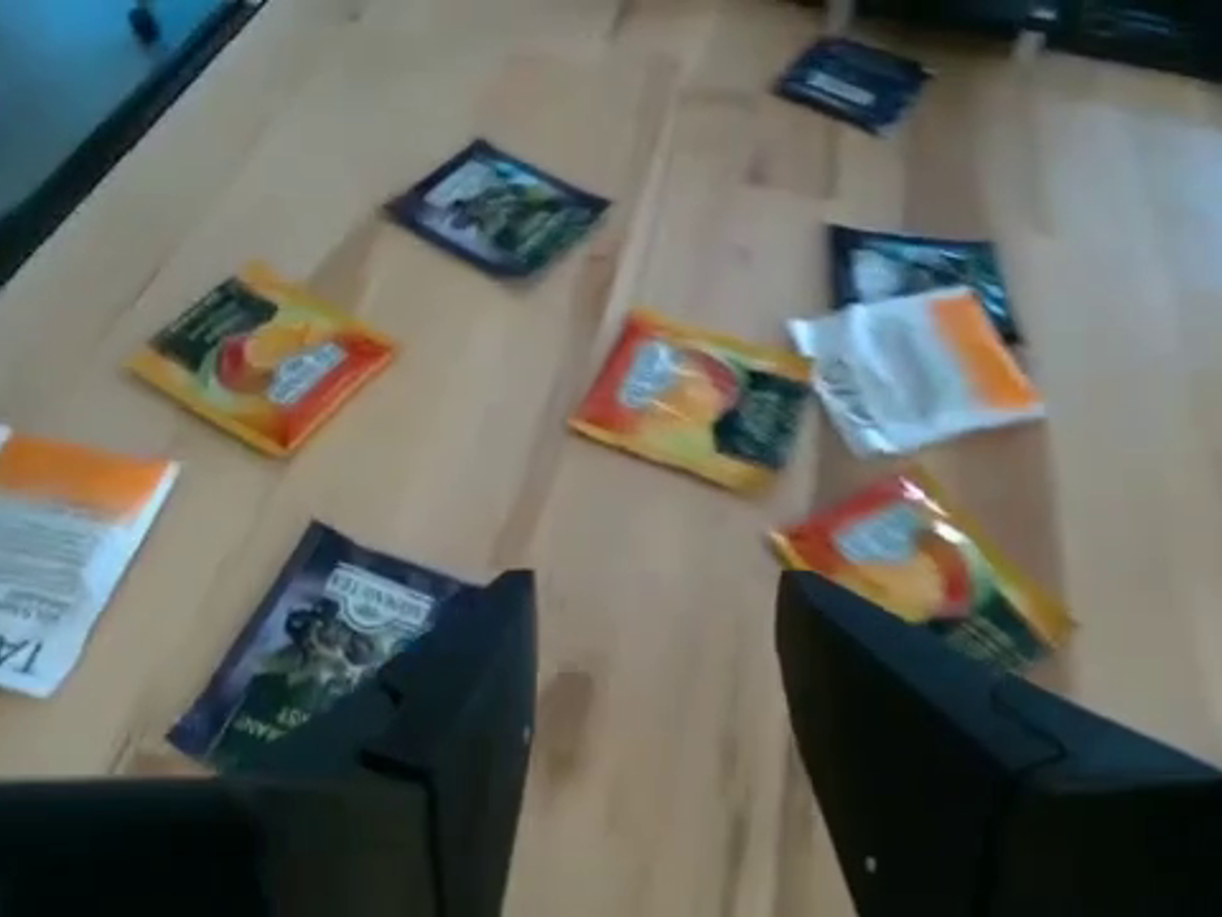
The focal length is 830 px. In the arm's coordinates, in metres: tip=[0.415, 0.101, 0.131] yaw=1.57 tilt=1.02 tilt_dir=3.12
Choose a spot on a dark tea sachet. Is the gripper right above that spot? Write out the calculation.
Dark tea sachet: pixel (355, 602)
Where the gripper would land: (611, 852)
Offset right in the picture ≈ -0.079 m
Offset up in the picture ≈ 0.069 m
Picture right, in the arm's axes = (cos(yaw), sin(yaw)) = (cos(1.57), sin(1.57)) = (0.001, 1.000)
Picture up, in the arm's axes = (-sin(yaw), cos(yaw)) = (-1.000, 0.001)
Move = offset right · picture right + offset up · picture up = -0.079 · (0.001, 1.000) + 0.069 · (-1.000, 0.001) = (-0.069, -0.079) m
Target = tip + move = (0.415, 0.101) + (-0.069, -0.079) = (0.346, 0.022) m
Distance to move = √((-0.069)² + (-0.079)²) = 0.105 m
Lined up (within 0.02 m)? 0.105 ≥ 0.02, so no
